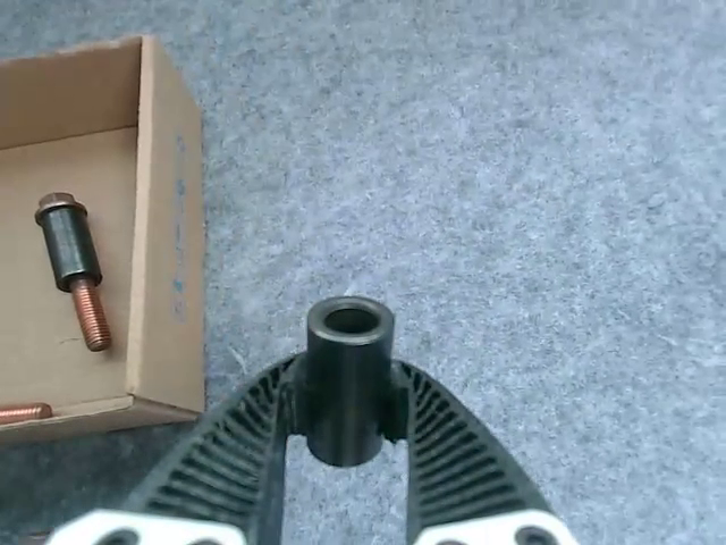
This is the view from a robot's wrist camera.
Q1. Ignore everything else; how wide is the sleeve?
A1. 2.1 centimetres

Q2. depth from camera for the sleeve
A2. 10.6 centimetres

Q3. In the real world, how long is the sleeve?
A3. 3.9 centimetres

